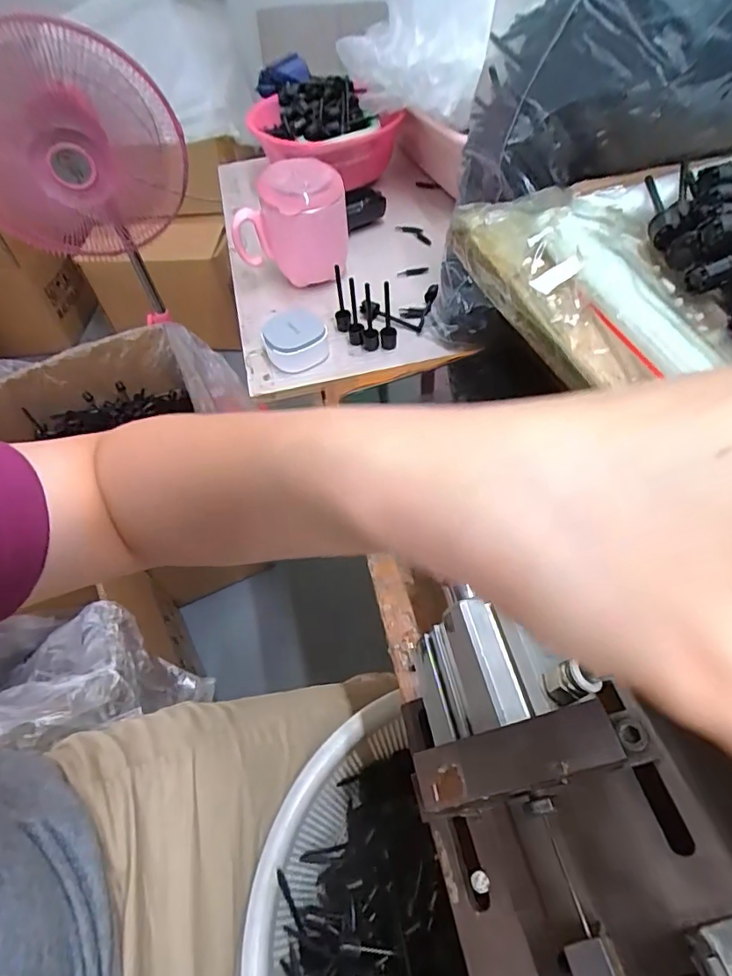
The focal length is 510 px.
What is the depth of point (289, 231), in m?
0.48
